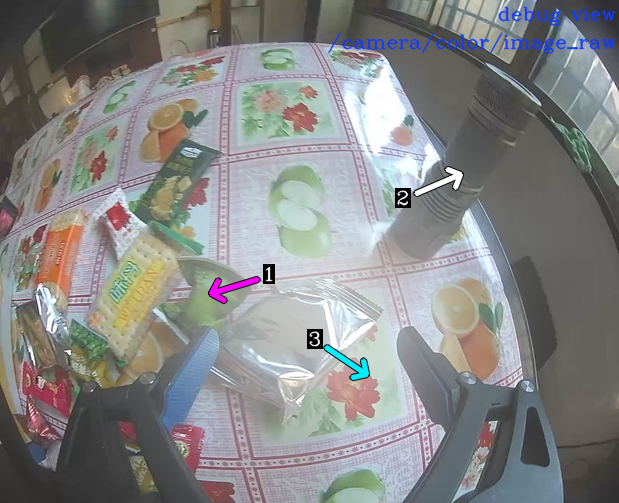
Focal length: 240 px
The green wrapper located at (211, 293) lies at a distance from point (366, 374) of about 109 millimetres.
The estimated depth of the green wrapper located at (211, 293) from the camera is 129 millimetres.
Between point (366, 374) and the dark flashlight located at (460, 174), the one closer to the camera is the dark flashlight located at (460, 174).
